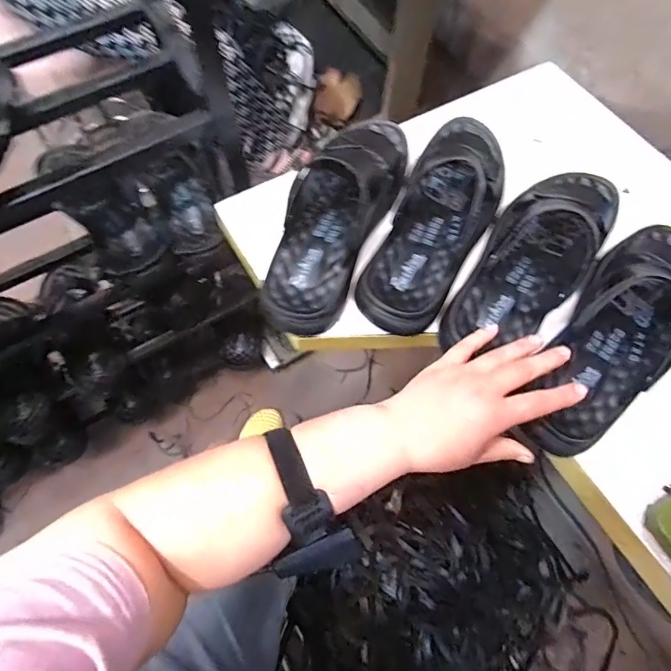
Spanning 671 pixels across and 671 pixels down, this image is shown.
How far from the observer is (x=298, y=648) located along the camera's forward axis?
942 mm

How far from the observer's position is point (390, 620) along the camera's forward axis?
0.711 meters

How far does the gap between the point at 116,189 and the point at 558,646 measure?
126.6 cm

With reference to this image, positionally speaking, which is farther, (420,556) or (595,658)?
(595,658)

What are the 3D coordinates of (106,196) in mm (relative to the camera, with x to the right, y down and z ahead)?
(-354, -216, 646)

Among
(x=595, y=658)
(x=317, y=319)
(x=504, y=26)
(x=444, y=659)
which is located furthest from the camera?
(x=504, y=26)

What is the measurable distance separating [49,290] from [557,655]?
131.0 cm

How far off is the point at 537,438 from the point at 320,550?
0.216 meters

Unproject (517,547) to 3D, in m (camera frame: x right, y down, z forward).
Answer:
(0.406, 0.471, 1.008)

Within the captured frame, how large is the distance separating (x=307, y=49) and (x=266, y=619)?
1.500 m

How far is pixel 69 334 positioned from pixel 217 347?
0.318 metres

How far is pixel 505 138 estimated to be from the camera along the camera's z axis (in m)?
0.564

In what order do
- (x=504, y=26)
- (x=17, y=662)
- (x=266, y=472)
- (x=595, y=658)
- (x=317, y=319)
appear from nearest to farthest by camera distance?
(x=17, y=662) → (x=266, y=472) → (x=317, y=319) → (x=595, y=658) → (x=504, y=26)

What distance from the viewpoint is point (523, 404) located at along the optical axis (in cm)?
34.5

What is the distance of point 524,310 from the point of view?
17.19 inches

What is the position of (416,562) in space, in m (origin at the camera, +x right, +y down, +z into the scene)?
(0.133, 0.378, 0.750)

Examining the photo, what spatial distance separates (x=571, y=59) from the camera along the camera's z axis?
3.624 ft

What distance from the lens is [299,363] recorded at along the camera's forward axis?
3.792 ft

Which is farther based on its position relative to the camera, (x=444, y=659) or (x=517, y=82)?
(x=444, y=659)

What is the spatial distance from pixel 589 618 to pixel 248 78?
147.3 centimetres

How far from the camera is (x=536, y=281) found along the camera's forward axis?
45.2cm

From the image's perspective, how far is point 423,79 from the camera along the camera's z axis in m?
1.246

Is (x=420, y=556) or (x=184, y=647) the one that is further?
(x=420, y=556)
